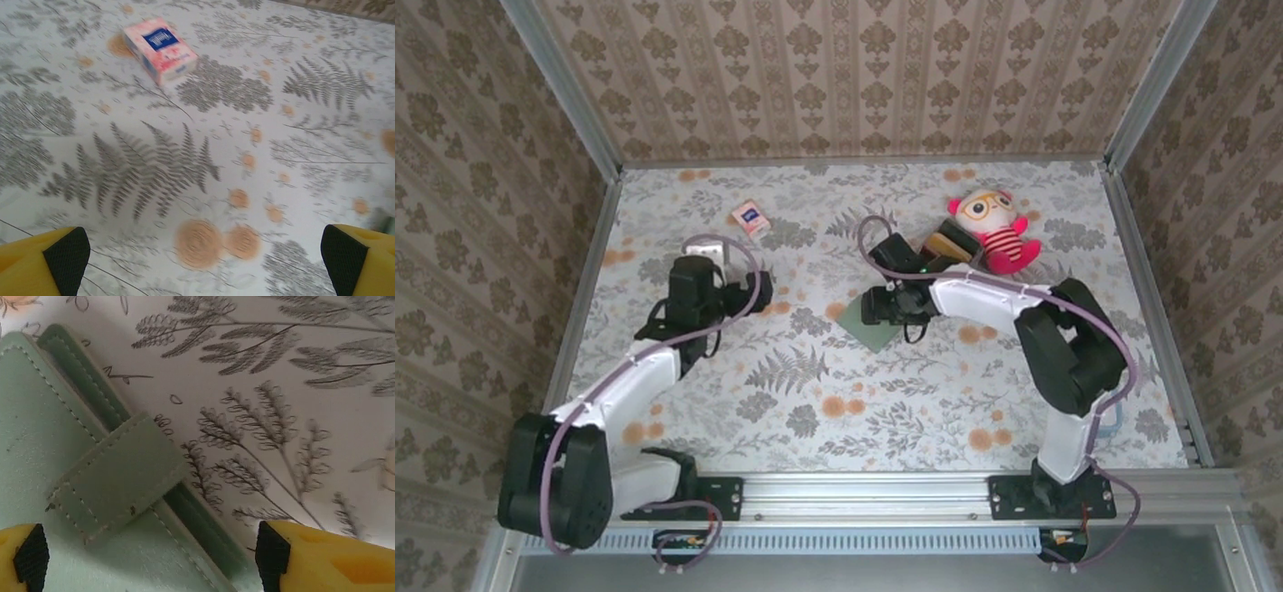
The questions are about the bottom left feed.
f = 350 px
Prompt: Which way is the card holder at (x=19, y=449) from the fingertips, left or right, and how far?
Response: I'd say 4.0 cm to the left.

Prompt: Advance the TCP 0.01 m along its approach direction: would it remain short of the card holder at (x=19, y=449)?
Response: Yes.

